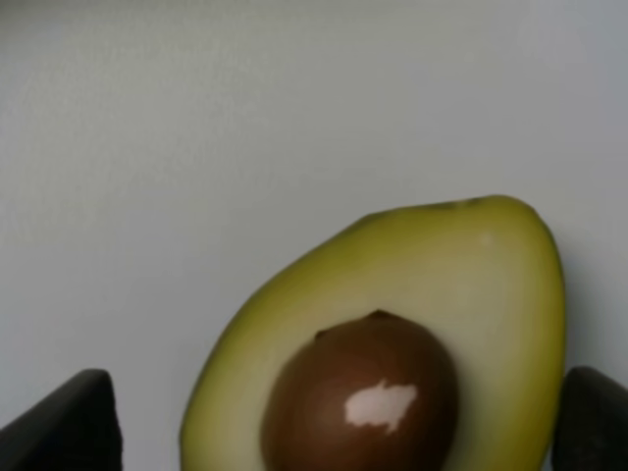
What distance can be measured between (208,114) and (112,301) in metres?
0.051

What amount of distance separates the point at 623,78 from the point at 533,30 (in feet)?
0.077

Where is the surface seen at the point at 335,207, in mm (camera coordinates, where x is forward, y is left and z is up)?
(141, -6, 8)

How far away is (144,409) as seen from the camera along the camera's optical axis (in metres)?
0.148

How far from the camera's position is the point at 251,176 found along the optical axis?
0.461 feet

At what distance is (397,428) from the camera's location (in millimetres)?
101

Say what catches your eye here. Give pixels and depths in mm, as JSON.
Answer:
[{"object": "halved avocado", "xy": [413, 323], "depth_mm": 114}]

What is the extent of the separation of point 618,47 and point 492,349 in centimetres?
7.7

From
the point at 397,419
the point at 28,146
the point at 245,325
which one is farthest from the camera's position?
the point at 28,146

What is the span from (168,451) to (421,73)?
11.1cm

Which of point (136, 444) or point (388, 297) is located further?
point (136, 444)

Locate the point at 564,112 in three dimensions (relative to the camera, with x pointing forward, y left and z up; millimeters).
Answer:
(138, -58, 29)

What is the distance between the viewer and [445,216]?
123 mm

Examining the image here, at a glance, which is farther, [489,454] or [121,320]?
[121,320]

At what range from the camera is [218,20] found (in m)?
0.138

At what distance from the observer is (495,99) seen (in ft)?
0.454

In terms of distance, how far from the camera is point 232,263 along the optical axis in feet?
0.469

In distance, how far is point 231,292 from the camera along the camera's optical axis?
0.473 feet
